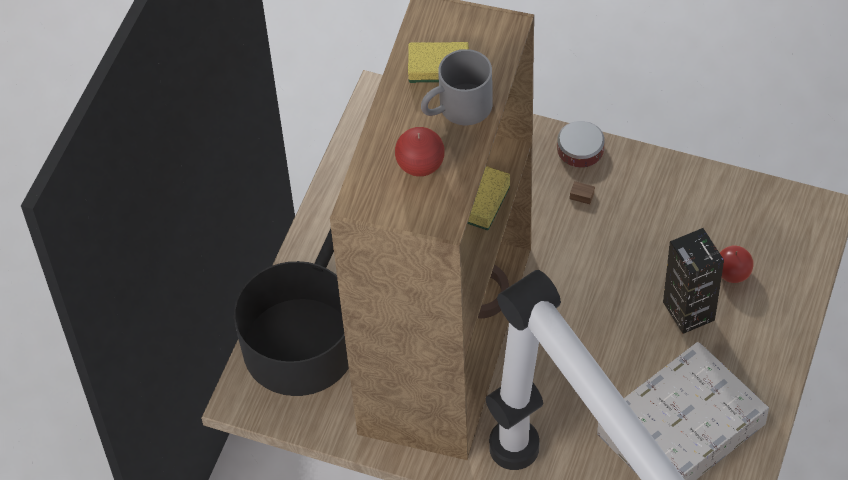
Between the mug at pixel [462, 88] and the can at pixel [580, 144], the object deeper in the scene is the can.
In this image, the depth of point [350, 354] is roughly 10.7 ft.
Between point [64, 98] and point [80, 286], the one closer to the camera is point [80, 286].
The range from the camera to the box at pixel [693, 280] is 11.3 ft.
Judging by eye, the block at pixel [582, 192] is 12.2 ft from the camera.
The scene depth at point [504, 127] is 11.2 ft.
A string stretched from the mug at pixel [462, 88] to point [80, 286] would measure 2.4 ft.
